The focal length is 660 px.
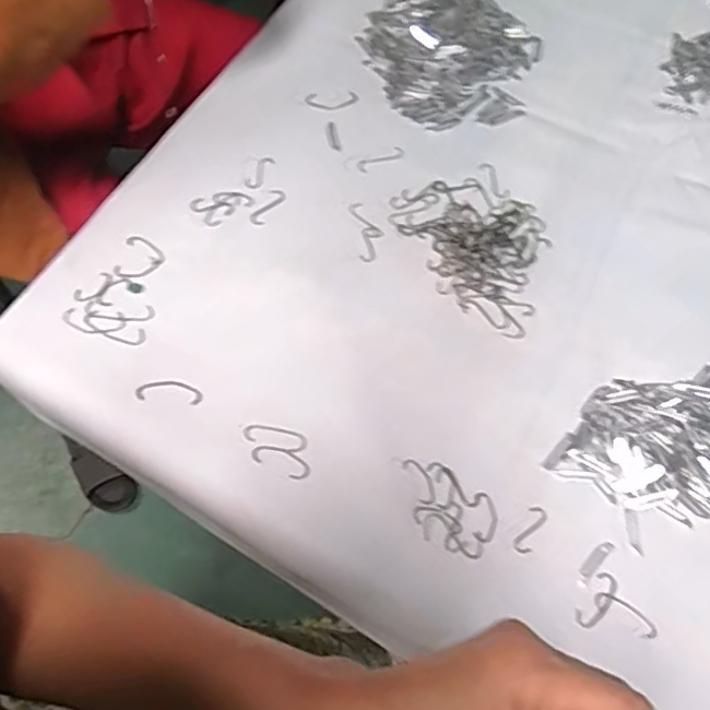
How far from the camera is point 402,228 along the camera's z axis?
1.764ft

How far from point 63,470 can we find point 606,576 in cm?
114.8

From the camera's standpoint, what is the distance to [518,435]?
0.46 meters

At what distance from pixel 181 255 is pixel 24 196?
24.8 centimetres

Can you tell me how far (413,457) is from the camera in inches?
17.87

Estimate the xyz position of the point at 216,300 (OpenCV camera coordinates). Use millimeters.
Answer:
(-107, -42, 506)

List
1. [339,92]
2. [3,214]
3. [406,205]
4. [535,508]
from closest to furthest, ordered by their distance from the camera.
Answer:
[535,508] < [406,205] < [339,92] < [3,214]

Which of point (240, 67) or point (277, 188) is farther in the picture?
point (240, 67)

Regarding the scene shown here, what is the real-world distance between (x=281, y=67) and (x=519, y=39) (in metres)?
0.23

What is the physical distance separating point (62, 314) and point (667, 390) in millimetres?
455

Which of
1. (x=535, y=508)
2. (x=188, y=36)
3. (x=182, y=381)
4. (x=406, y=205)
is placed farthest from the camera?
(x=188, y=36)

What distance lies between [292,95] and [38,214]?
0.29 m

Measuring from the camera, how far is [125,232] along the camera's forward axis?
0.54 meters

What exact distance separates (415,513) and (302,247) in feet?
0.75

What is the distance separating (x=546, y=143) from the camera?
1.863ft

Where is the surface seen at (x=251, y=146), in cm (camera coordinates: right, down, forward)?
(-9.0, -18.2, 57.2)

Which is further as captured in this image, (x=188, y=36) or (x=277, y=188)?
(x=188, y=36)

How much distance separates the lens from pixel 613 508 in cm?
43.4

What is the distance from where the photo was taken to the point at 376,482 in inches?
17.57

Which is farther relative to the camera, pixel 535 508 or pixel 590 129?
pixel 590 129

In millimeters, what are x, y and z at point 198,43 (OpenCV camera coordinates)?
(-186, -370, 778)

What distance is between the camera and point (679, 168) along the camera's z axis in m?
0.55

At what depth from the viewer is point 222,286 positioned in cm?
51.2
